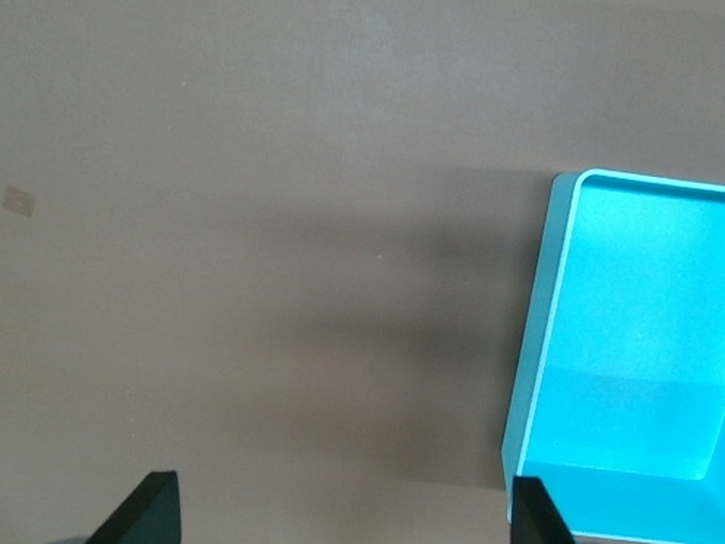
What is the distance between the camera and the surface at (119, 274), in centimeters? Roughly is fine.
57 centimeters
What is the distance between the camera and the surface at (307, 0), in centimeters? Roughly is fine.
50 centimeters
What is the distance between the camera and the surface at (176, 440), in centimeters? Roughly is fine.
61 centimeters
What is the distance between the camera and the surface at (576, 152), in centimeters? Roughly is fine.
51 centimeters
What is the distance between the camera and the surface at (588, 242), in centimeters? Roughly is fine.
53 centimeters
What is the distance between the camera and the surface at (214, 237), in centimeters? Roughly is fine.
55 centimeters
